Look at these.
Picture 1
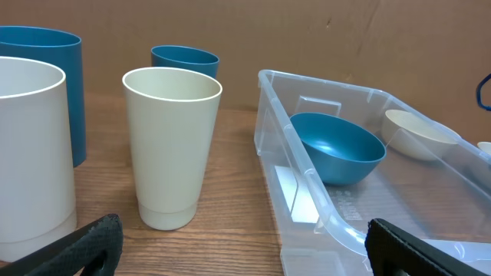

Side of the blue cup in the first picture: left.
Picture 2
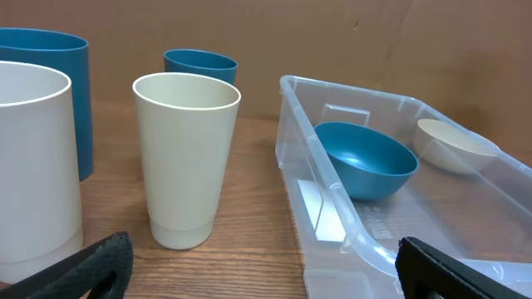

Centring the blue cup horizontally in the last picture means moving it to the right.
